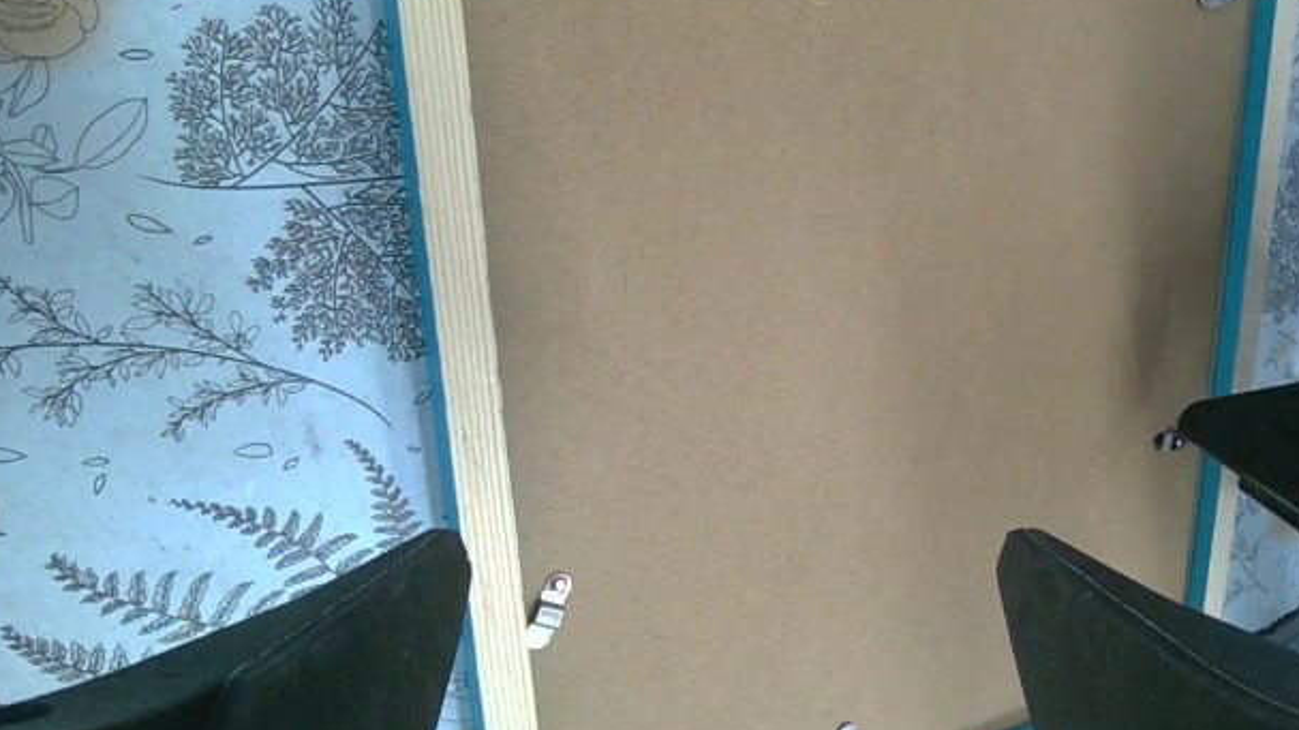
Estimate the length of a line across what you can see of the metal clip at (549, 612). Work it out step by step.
True span ≈ 2.4 cm
Endpoints: (534, 650), (565, 574)
Span in the image = √((565 - 534)² + (650 - 574)²) = 82 px
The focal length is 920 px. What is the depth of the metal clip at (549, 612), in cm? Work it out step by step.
Distance from the camera = focal length · true span / span in the image = 920 · 2.4 / 82 = 26.9 cm
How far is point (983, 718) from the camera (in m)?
0.389
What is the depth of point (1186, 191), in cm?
37.4
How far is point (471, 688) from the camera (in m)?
0.267
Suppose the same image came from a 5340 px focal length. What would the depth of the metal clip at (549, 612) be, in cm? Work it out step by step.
Distance from the camera = focal length · true span / span in the image = 5340 · 2.4 / 82 = 156.3 cm
